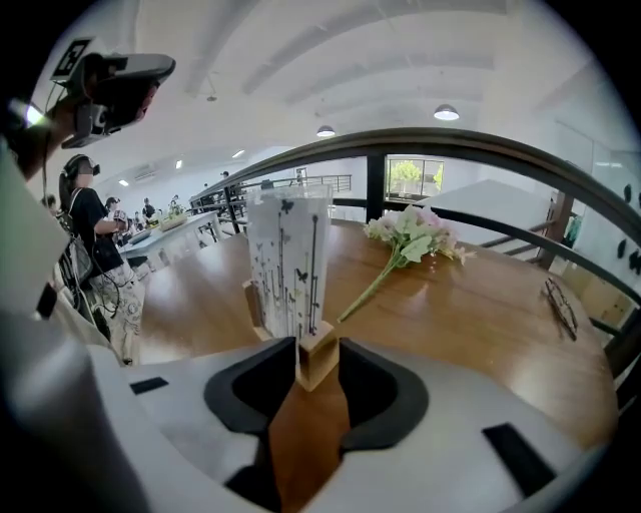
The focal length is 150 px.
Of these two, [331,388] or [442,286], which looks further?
[442,286]

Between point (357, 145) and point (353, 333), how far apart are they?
511 mm

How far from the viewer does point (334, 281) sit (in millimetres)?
226

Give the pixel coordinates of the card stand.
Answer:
(288, 262)

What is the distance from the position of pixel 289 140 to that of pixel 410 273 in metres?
5.440

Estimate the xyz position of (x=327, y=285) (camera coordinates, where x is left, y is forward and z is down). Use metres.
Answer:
(-0.009, 0.220, 0.035)

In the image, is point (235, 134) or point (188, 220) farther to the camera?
point (235, 134)

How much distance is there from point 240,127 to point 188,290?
16.224 ft

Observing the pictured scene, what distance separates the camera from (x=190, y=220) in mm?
1017

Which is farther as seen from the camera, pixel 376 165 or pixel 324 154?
pixel 324 154

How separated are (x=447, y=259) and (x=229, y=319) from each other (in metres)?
0.375

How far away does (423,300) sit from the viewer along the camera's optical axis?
0.169 metres

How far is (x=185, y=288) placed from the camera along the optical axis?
0.803ft

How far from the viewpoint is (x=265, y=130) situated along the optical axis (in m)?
3.407

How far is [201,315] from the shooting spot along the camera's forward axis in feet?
0.593

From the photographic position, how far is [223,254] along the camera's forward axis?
363 mm

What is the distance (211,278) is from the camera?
0.268 meters

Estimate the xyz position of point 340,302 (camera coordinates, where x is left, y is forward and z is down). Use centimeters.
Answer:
(-2.4, 18.7, 5.2)
